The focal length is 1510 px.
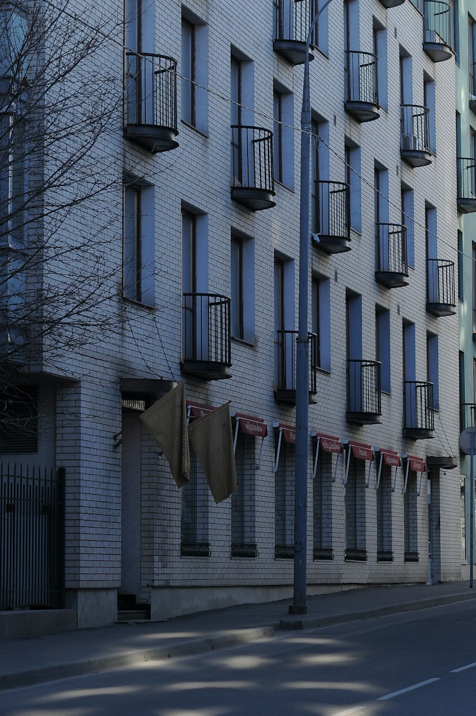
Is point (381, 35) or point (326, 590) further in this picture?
point (381, 35)

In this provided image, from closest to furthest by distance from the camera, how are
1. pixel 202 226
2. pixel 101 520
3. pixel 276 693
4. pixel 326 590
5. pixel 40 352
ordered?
pixel 276 693 < pixel 40 352 < pixel 101 520 < pixel 202 226 < pixel 326 590

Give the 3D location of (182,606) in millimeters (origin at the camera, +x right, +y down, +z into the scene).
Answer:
(-905, 4060, 24781)

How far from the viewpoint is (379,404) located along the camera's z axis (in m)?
34.8

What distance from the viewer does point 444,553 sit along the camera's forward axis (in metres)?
41.4

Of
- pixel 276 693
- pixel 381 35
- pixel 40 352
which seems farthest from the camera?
pixel 381 35

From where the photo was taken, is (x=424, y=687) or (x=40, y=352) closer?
(x=424, y=687)

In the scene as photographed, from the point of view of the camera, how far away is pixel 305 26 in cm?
3125

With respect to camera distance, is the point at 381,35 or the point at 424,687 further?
the point at 381,35

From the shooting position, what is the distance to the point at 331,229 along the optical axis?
104 feet

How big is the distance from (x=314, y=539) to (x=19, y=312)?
15.0 metres

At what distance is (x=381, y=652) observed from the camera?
17934 mm

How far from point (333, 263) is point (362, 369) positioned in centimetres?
277

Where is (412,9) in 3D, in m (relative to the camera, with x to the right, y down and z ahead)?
(4.73, -9.46, 40.47)

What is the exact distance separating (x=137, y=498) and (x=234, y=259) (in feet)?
19.9

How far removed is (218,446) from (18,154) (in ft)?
24.7

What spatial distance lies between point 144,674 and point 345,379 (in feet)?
60.8

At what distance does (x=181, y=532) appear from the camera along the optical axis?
83.2ft

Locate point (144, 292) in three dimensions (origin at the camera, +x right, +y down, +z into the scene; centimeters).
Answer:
(-149, -105, 2400)

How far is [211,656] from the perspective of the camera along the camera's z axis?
59.4 feet

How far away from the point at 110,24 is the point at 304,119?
370 centimetres

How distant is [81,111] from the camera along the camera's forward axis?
823 inches

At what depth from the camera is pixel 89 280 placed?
2095 centimetres
